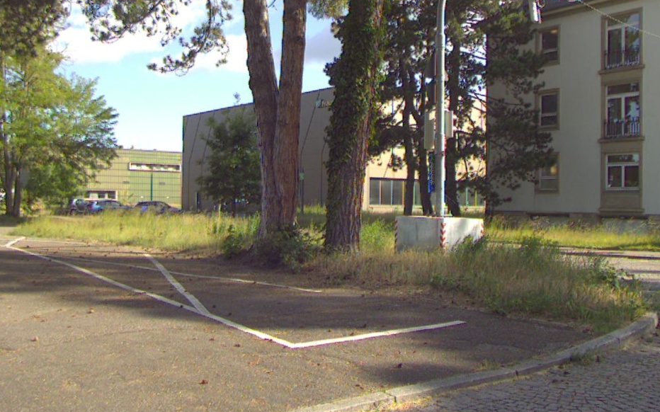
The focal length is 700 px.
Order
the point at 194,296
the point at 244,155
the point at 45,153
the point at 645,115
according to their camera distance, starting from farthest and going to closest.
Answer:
the point at 244,155, the point at 45,153, the point at 645,115, the point at 194,296

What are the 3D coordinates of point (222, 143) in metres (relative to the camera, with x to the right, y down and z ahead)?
(-6.94, -3.88, 44.38)

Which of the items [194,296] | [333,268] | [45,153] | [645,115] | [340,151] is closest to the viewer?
[194,296]

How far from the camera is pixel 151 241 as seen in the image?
16917mm

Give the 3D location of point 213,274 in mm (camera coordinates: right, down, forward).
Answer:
(-1874, 1051, 11011)

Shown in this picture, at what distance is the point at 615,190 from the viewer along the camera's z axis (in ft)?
125

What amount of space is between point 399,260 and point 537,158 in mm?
25323

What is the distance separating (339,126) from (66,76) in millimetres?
29055

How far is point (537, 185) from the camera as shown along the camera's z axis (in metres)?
41.5

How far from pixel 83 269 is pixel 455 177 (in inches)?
1083

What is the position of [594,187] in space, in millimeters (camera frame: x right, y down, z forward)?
(13889, -1002, 38990)

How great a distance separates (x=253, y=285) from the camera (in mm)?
10241

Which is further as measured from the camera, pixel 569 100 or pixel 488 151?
pixel 488 151

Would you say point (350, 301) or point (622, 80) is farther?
point (622, 80)

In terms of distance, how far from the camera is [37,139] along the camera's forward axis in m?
37.3

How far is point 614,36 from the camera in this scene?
40.2 metres

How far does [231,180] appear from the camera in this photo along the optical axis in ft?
138

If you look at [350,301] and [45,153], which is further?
[45,153]

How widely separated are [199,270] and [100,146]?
104 feet

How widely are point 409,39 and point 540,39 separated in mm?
12120

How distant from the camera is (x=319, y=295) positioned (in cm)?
963

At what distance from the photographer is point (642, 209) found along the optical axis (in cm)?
3710

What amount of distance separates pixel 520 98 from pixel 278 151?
1127 inches
